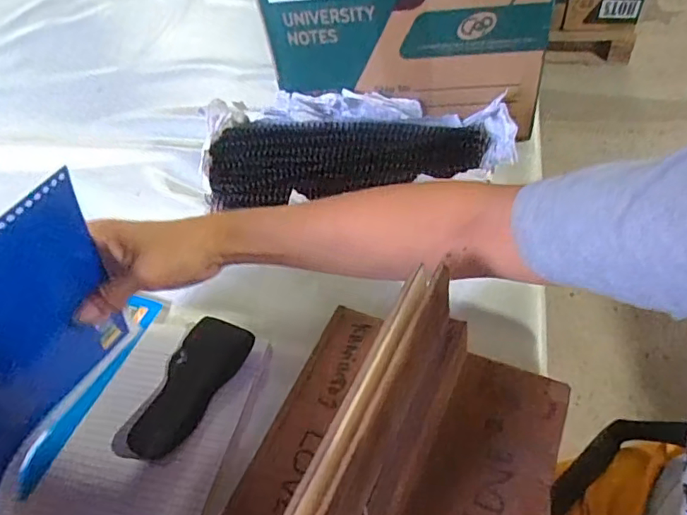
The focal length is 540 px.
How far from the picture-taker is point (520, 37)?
482mm

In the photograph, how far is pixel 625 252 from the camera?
27.4 centimetres

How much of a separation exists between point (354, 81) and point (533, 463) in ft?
1.27

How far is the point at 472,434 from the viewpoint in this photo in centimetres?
37.3

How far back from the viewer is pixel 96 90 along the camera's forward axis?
74.7 centimetres

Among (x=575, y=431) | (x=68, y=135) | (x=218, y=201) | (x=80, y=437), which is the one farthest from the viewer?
(x=575, y=431)

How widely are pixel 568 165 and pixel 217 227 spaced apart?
155.3cm

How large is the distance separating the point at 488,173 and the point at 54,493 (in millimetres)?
434

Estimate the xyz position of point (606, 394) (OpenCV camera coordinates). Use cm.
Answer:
(60.5, 31.4, 119.2)

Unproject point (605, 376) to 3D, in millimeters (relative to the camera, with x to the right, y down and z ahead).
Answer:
(602, 274, 1195)

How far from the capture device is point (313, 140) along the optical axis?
1.855 ft

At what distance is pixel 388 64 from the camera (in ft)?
1.68

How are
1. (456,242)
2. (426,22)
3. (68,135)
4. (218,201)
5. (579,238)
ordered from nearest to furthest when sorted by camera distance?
(579,238) → (456,242) → (426,22) → (218,201) → (68,135)

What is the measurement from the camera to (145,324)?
485 millimetres

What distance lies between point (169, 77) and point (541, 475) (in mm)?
669

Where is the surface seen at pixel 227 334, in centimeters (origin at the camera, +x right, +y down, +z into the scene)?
(-9.7, 6.5, 45.9)

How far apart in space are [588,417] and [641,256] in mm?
1009

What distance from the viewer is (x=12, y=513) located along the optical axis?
401mm

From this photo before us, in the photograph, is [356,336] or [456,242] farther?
[356,336]

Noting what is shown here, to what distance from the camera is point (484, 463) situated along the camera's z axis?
359 mm

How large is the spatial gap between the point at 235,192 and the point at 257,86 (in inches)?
7.14

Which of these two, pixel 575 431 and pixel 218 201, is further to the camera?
pixel 575 431
